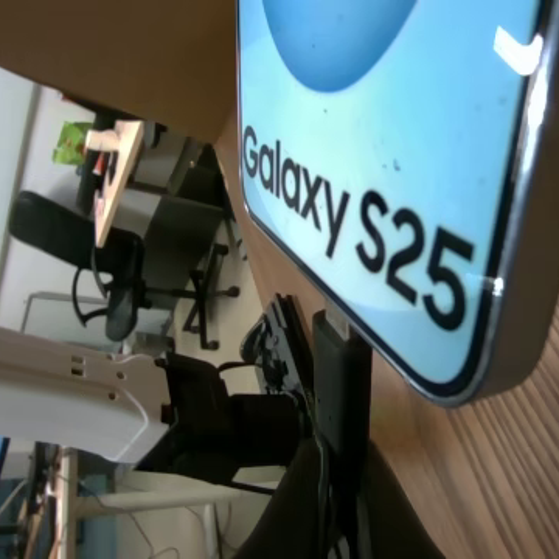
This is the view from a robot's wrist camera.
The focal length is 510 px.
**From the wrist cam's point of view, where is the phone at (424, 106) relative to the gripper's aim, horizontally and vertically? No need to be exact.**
right 0.01 metres and up 0.07 metres

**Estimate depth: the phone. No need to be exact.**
0.04 metres

